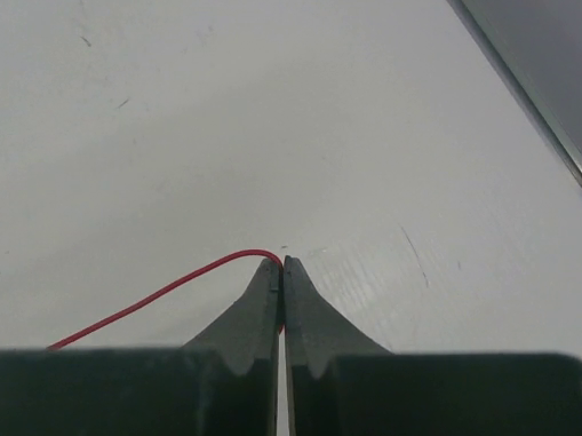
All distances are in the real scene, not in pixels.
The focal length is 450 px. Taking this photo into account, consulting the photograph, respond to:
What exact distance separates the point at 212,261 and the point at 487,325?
202 mm

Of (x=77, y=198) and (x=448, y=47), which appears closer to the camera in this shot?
(x=77, y=198)

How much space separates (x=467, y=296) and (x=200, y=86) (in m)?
0.261

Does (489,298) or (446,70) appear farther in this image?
(446,70)

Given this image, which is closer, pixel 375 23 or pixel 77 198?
pixel 77 198

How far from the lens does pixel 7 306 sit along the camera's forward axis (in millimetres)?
319

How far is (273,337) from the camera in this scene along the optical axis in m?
0.085

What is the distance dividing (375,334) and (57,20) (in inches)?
14.41

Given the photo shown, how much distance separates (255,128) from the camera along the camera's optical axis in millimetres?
351

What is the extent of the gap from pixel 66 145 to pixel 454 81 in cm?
31.4

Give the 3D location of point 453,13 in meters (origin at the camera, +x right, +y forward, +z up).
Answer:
(0.138, 0.376, 0.174)

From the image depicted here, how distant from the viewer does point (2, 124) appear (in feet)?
1.153

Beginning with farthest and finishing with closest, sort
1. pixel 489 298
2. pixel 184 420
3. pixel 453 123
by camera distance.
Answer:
pixel 453 123
pixel 489 298
pixel 184 420

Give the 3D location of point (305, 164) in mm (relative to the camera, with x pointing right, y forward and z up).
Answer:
(11, 344, 41)

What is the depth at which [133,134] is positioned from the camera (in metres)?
0.350

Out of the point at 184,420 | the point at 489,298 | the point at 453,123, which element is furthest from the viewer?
the point at 453,123

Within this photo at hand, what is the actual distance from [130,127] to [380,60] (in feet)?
0.686

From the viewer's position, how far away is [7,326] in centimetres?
31.6

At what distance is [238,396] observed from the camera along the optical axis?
0.045m

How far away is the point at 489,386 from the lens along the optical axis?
1.27 inches

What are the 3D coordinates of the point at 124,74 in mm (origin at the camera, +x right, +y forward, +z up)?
(-137, 362, 117)

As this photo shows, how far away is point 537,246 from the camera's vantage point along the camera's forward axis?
0.330m

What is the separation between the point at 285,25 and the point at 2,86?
0.239 meters
